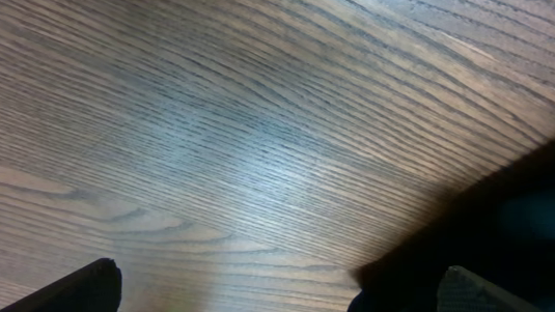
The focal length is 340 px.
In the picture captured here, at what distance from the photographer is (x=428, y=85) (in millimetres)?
166

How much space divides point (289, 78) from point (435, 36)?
7.0 cm

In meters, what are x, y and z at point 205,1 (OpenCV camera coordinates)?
(-0.031, -0.068, 0.148)

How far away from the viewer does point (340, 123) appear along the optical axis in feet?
0.589

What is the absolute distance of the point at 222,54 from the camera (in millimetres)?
161

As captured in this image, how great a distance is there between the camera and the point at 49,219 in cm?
22.4

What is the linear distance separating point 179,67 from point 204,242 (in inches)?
4.84

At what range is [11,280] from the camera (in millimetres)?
262

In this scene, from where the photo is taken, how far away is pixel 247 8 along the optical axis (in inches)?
5.87

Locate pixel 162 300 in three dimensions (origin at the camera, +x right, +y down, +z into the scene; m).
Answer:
(-0.093, 0.117, 0.272)

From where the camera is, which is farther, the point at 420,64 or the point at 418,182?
the point at 418,182

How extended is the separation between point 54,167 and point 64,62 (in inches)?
2.73

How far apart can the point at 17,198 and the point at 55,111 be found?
3.07 inches

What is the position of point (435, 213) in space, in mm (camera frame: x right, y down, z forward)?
(101, 37, 213)

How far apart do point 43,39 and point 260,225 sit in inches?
6.10

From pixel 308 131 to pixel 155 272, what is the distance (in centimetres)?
16.4

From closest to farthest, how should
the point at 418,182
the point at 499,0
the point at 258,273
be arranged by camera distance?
the point at 499,0
the point at 418,182
the point at 258,273

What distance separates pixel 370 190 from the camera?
0.670 ft

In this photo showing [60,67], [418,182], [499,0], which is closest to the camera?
[499,0]

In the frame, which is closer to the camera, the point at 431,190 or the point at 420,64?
the point at 420,64

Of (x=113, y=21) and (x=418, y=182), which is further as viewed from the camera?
(x=418, y=182)

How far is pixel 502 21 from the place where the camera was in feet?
0.488

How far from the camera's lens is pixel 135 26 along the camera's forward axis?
0.155 metres
